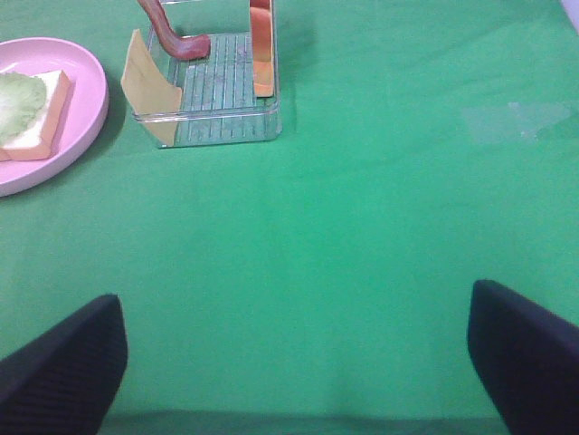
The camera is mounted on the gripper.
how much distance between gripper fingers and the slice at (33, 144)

0.390 m

